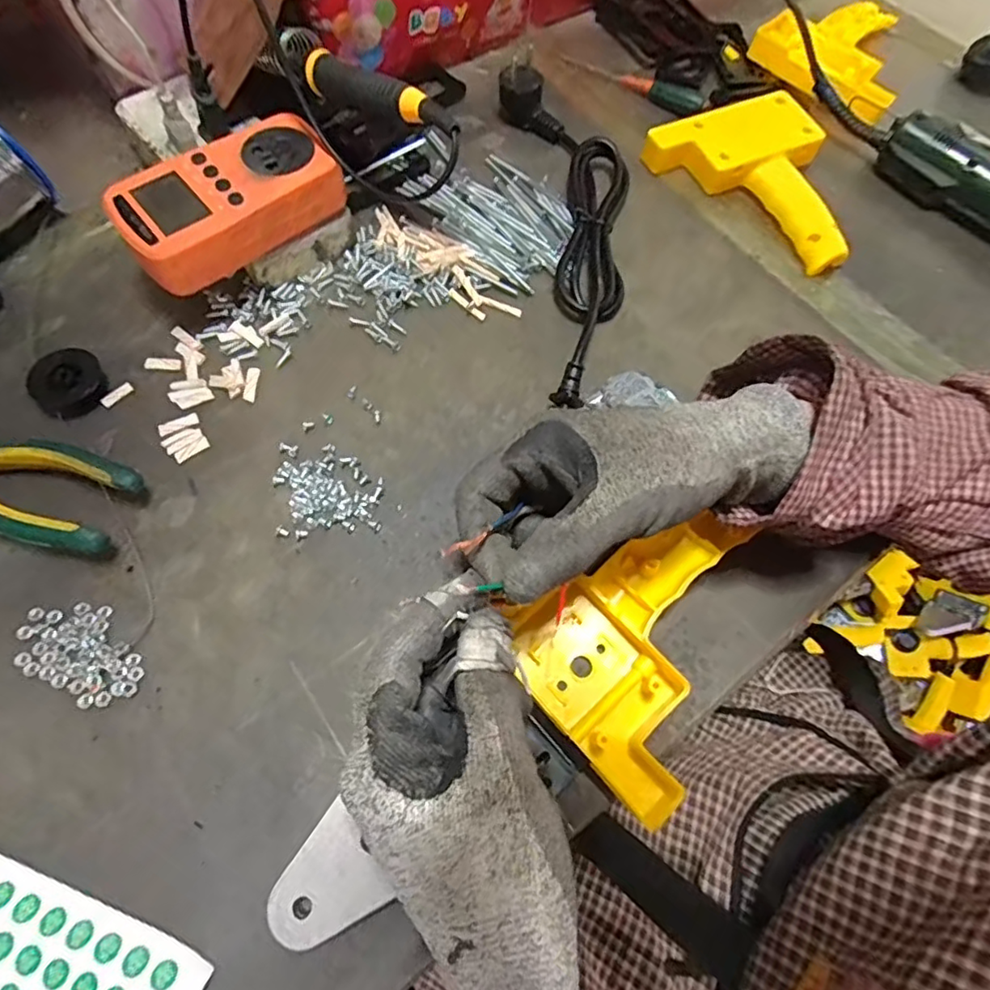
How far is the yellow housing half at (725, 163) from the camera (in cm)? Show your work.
Edge pixels: (647, 131), (845, 261)
True span ≈ 17.9 cm
Span in pixels = √((845 − 647)² + (261 − 131)²) = 237 px
Focal length ≈ 570 px
Distance = focal length × true span ÷ span in pixels = 570 × 17.9 ÷ 237 = 43.1 cm
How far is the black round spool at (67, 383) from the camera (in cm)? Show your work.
Edge pixels: (25, 383), (109, 383)
True span ≈ 4.9 cm
Span in pixels = 109 − 25 = 84 px
Distance = focal length × true span ÷ span in pixels = 570 × 4.9 ÷ 84 = 33.2 cm
